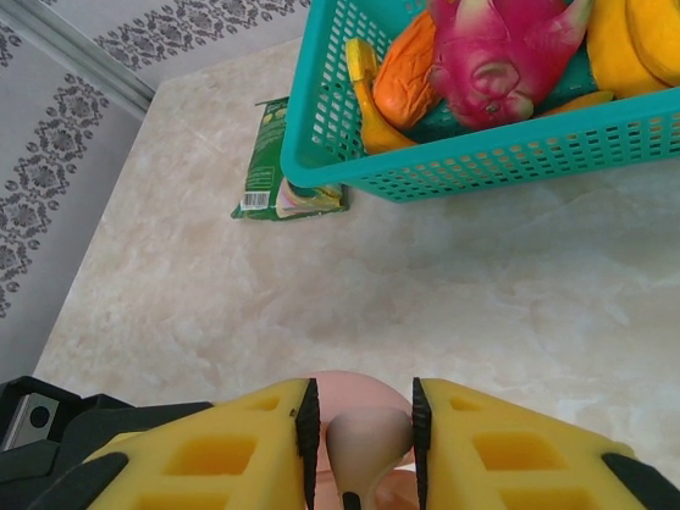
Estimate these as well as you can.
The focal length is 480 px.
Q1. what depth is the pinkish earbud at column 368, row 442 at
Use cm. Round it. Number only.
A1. 9

